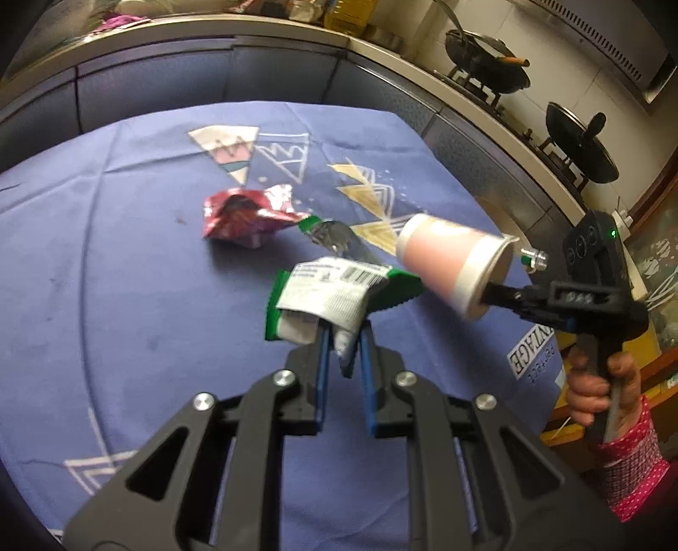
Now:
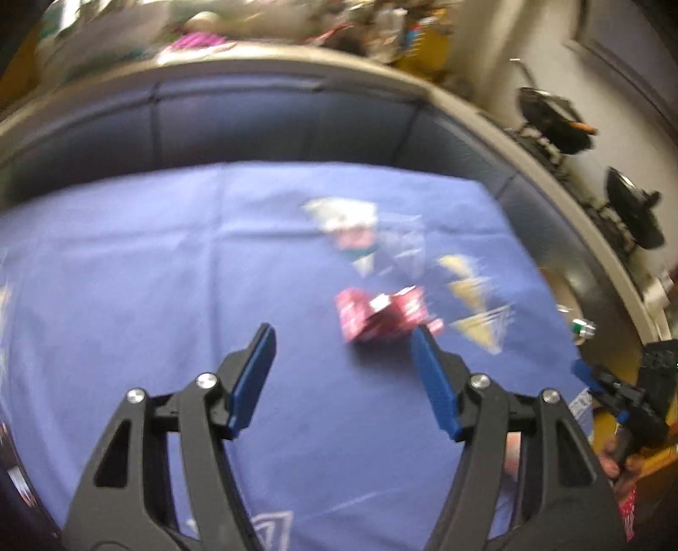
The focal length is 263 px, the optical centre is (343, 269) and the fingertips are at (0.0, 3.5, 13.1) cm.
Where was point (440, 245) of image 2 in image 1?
[328, 156]
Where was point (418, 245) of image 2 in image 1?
[303, 155]
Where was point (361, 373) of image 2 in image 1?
[221, 275]
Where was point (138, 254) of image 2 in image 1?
[43, 202]
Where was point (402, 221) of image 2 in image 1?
[288, 137]
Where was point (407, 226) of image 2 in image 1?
[292, 141]
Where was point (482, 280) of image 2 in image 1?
[381, 187]
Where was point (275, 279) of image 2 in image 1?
[149, 197]
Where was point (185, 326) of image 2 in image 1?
[65, 250]
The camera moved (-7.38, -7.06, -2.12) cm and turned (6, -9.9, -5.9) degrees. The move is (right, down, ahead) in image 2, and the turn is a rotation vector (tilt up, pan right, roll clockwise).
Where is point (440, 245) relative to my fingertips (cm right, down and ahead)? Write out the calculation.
Match in image 1: (328, 156)
Lens distortion: too large to triangulate
Estimated depth ≈ 32.3 cm
Right of the camera ≈ 12.5 cm
Down from the camera ≈ -3.1 cm
Offset = (right, down, depth) - fingertips = (12.5, -3.1, 32.3) - (0.0, 3.5, 13.1) = (12.5, -6.6, 19.2) cm
If I closed now, would that point be between the fingertips? no
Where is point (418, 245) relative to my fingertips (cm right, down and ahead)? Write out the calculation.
Match in image 1: (303, 155)
Lens distortion: too large to triangulate
Estimated depth ≈ 30.9 cm
Right of the camera ≈ 9.1 cm
Down from the camera ≈ -2.9 cm
Offset = (right, down, depth) - fingertips = (9.1, -2.9, 30.9) - (0.0, 3.5, 13.1) = (9.1, -6.4, 17.8) cm
If I closed now, would that point be between the fingertips? no
